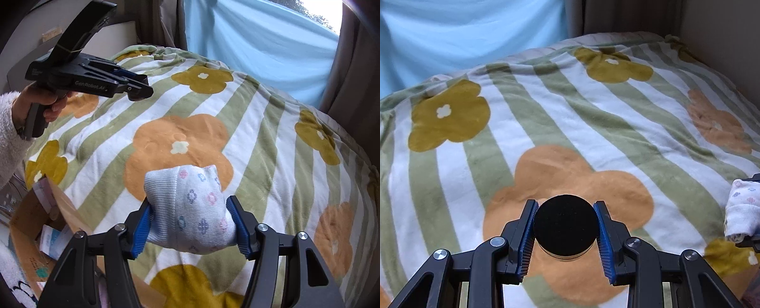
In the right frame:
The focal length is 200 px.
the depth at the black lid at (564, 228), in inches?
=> 3.8 in
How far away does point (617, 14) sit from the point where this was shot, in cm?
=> 78.1 cm
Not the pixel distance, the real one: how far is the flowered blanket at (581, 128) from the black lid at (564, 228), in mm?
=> 345 mm
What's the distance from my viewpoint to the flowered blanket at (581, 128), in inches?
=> 16.8 in
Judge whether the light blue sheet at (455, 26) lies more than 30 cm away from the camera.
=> Yes
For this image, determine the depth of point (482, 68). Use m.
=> 0.543 m
